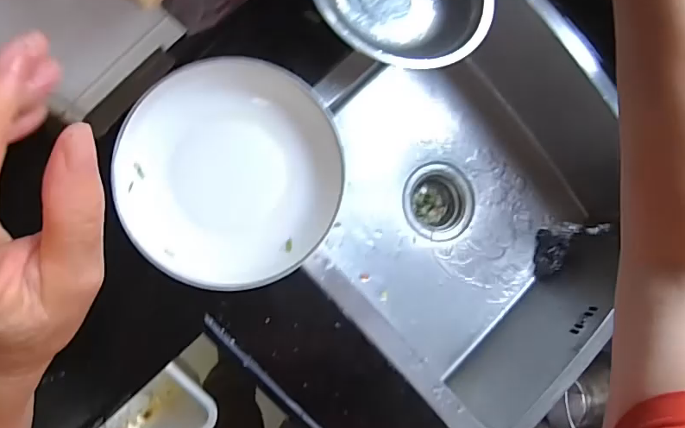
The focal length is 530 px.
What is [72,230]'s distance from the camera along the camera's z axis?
15.3 centimetres

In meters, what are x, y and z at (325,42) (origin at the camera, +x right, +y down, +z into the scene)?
(-0.012, -0.175, 0.525)

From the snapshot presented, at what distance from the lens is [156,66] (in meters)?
0.429

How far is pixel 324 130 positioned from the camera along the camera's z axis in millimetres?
465

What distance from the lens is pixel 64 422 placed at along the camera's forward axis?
462 millimetres

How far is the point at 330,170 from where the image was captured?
1.532ft

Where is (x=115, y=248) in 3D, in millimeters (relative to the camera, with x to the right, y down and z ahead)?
(-210, 31, 461)

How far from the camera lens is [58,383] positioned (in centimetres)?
45.6

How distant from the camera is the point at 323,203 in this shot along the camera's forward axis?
470 millimetres

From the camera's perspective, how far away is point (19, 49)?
0.126m

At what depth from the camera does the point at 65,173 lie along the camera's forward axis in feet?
0.472

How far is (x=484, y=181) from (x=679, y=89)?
0.531 metres

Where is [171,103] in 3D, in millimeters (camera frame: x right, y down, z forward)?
(-147, -100, 443)

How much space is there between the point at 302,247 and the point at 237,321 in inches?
3.74
